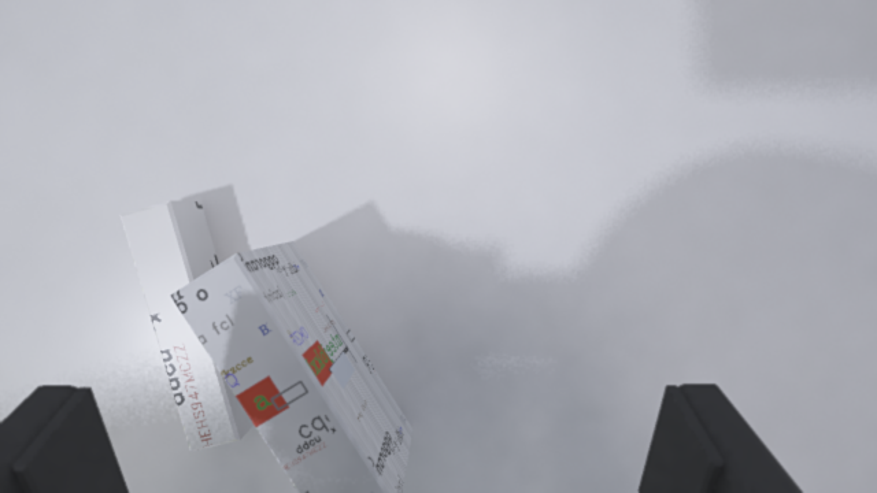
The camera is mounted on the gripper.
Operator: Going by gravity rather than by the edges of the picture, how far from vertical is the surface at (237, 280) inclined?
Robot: 89 deg
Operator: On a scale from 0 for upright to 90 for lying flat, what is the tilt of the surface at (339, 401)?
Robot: 1 deg
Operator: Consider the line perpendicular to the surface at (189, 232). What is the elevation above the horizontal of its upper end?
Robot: 0 deg
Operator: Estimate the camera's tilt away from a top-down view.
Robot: 5 deg
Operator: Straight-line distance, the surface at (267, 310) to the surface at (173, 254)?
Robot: 4.0 cm
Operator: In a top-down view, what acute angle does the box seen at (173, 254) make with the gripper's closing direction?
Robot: 75 deg
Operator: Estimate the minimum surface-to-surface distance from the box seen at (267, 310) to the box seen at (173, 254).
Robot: 0.6 cm
